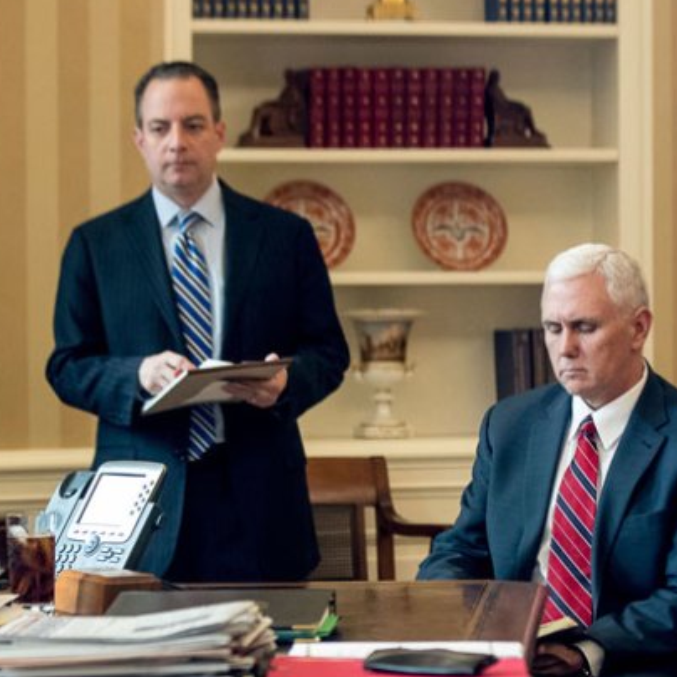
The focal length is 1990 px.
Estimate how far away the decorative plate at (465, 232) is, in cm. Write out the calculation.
Edge pixels: (411, 226), (508, 226)
Real size ≈ 28.6 cm
Size in pixels = 508 - 411 = 97 px
Distance from the camera = focal length × real size / size in pixels = 1990 × 28.6 / 97 = 586.7 cm
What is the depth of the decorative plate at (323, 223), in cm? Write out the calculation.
Edge pixels: (277, 185), (346, 260)
Real size ≈ 29.5 cm
Size in pixels = √((346 - 277)² + (260 - 185)²) = 102 px
Distance from the camera = focal length × real size / size in pixels = 1990 × 29.5 / 102 = 575.5 cm
